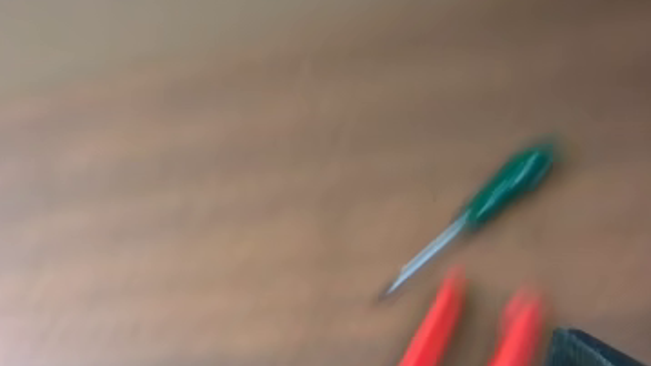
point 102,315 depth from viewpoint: 338mm
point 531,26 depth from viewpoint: 484mm
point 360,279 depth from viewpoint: 319mm
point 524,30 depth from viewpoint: 482mm
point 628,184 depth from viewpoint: 329mm
